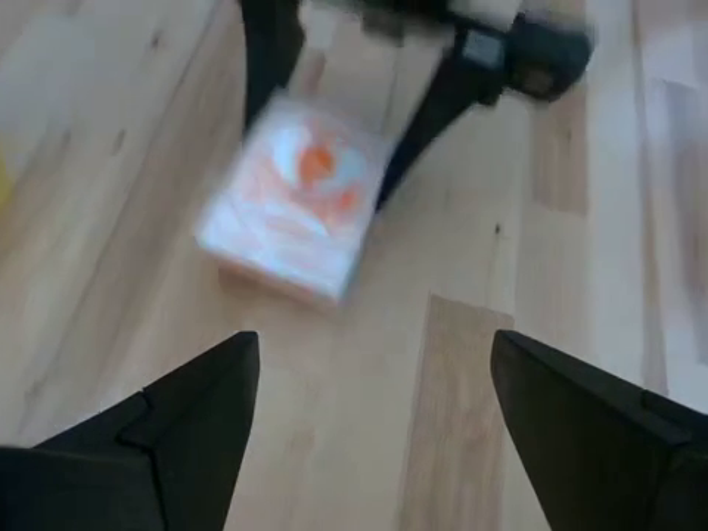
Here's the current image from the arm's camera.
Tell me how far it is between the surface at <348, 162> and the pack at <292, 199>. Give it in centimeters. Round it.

around 3 cm

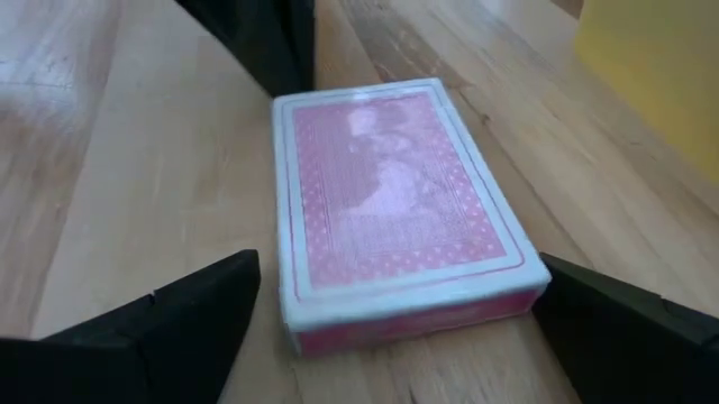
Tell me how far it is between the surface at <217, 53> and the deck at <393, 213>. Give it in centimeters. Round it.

around 15 cm

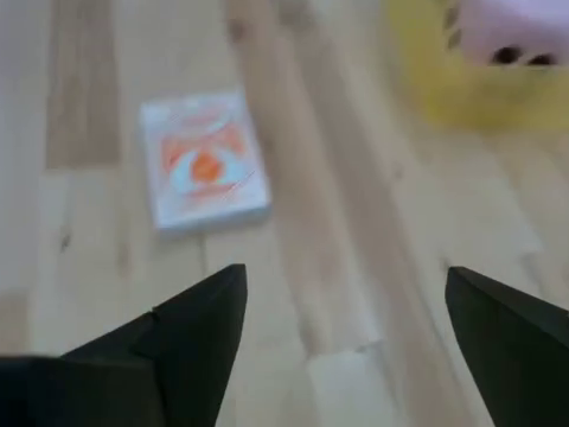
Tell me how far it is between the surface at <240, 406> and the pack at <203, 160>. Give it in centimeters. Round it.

around 15 cm

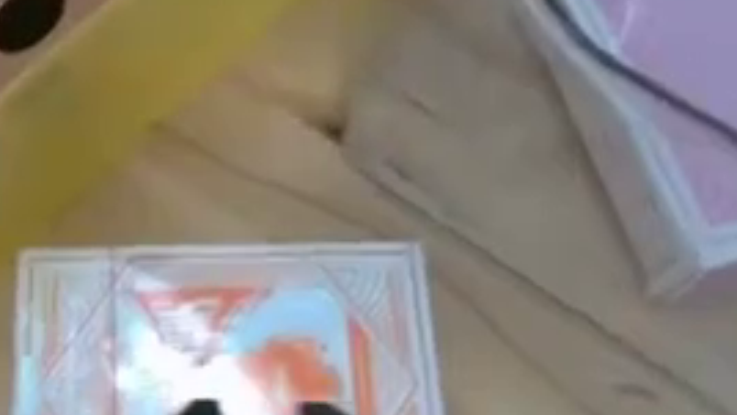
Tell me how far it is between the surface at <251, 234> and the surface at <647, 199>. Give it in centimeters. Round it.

around 9 cm

